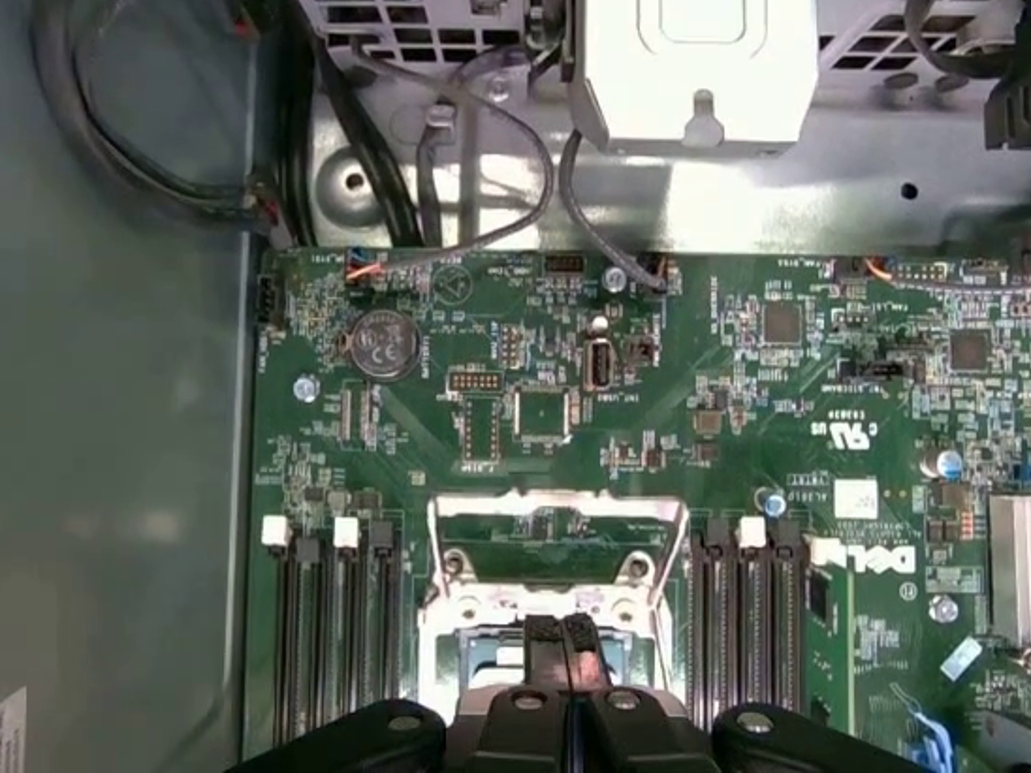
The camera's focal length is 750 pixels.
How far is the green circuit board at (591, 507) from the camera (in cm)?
23.0
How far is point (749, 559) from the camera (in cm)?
21.9
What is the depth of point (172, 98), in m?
0.18
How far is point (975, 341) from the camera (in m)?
0.23
